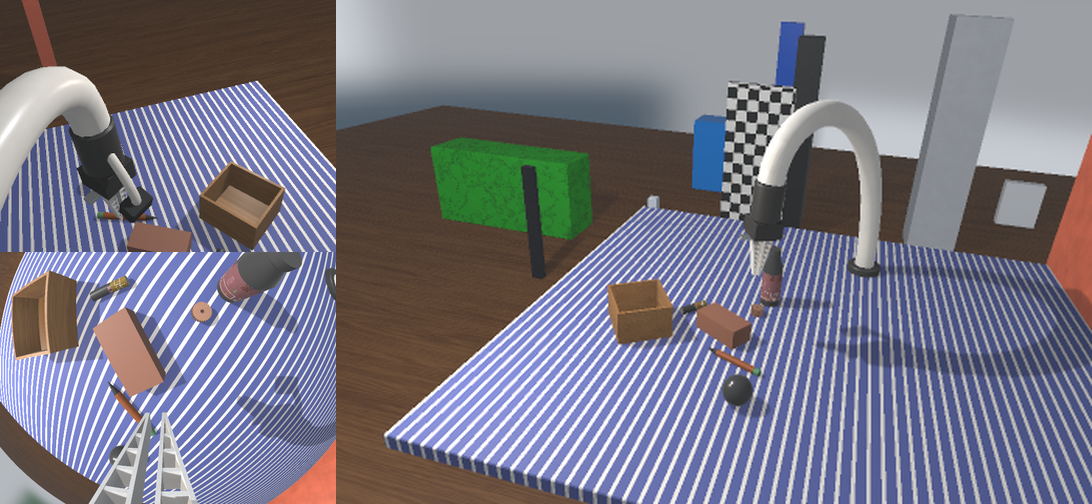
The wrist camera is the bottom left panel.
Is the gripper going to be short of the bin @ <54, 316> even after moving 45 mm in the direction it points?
yep
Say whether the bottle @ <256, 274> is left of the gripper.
nope
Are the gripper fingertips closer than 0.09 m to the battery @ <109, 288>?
nope
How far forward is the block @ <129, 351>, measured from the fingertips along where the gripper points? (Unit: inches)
4.5 in
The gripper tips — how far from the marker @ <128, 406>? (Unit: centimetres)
17.2 cm
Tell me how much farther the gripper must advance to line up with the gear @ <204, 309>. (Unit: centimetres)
13.7 cm
